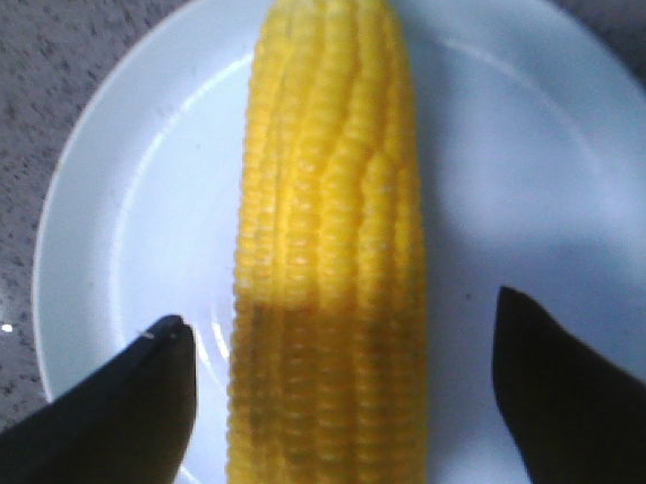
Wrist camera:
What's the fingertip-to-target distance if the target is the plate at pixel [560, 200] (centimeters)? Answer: 7.4
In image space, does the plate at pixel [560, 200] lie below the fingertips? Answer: no
